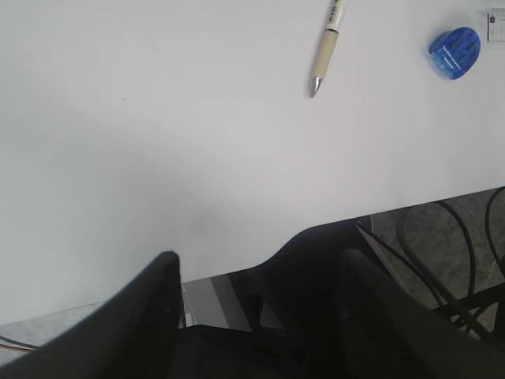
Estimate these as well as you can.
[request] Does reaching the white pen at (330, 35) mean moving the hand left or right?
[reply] Looks like right.
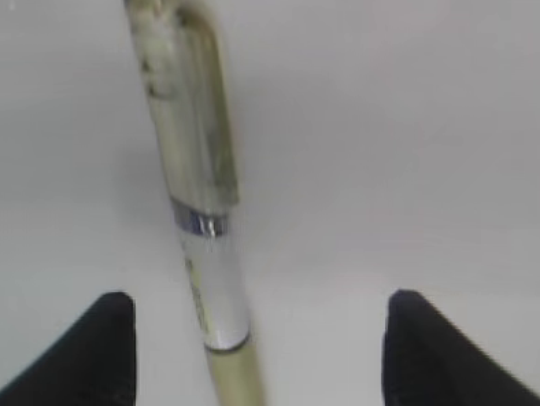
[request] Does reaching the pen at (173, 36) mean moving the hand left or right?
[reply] Looks like left.
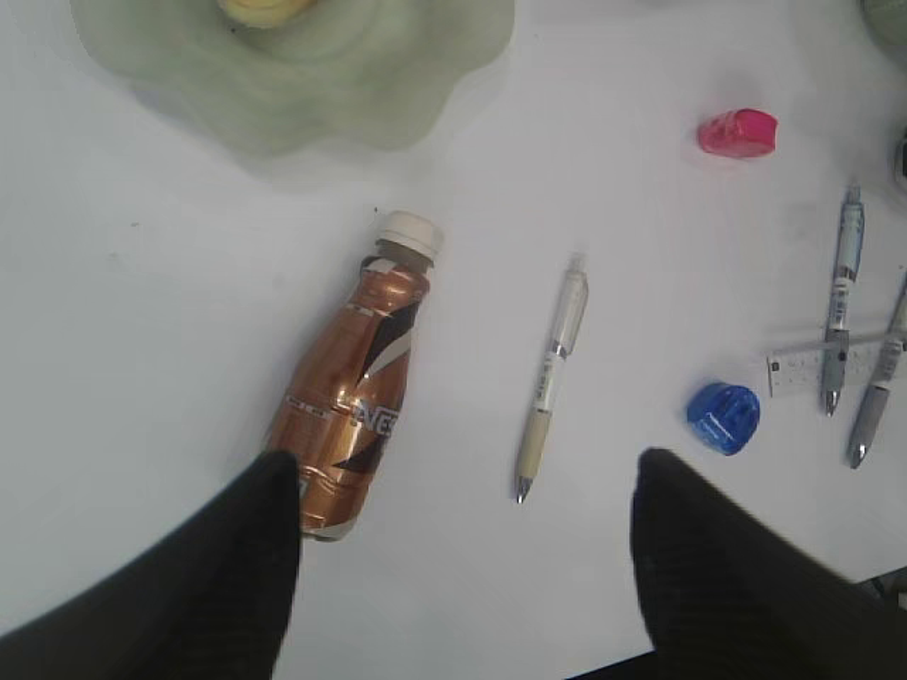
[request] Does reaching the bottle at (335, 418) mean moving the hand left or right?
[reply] Looks like left.
